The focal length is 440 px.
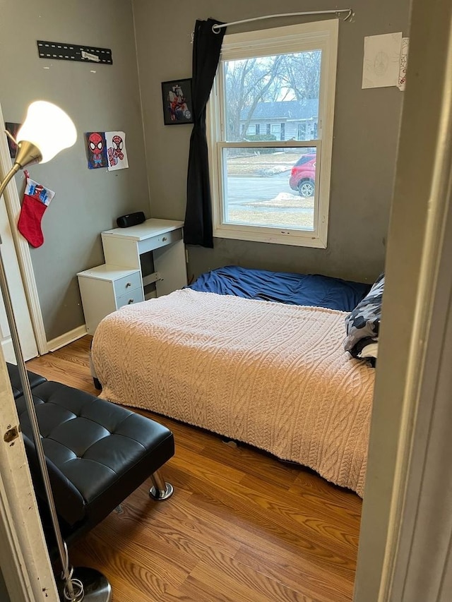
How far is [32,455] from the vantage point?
1.29 m

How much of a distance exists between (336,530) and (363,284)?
5.69 feet

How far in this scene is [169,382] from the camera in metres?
2.26

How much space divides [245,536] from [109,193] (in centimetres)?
275

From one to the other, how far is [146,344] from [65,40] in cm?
223

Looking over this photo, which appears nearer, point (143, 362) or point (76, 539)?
point (76, 539)

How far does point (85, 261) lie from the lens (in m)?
3.44

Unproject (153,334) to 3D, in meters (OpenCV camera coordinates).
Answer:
(-0.39, 0.18, 2.34)

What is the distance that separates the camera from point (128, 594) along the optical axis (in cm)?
150

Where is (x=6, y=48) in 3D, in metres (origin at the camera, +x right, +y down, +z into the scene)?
(-1.34, -1.54, 2.66)

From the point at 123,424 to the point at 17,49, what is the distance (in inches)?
95.5

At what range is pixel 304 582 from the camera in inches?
60.2

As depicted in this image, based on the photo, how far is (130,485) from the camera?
161 cm

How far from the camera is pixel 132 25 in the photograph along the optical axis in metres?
3.48

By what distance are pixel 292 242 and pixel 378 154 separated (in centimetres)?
87

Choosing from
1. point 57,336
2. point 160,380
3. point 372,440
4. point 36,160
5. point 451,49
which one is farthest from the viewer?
point 57,336

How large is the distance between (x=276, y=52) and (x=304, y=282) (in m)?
1.60

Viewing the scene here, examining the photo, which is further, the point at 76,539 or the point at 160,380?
the point at 160,380

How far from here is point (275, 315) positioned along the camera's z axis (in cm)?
250

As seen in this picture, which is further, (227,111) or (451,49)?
(227,111)

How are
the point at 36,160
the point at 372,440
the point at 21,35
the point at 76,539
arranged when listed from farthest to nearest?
the point at 21,35 > the point at 76,539 > the point at 36,160 > the point at 372,440

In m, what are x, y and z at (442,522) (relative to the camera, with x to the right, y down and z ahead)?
(0.26, 0.27, 0.54)

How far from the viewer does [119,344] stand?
2412 mm
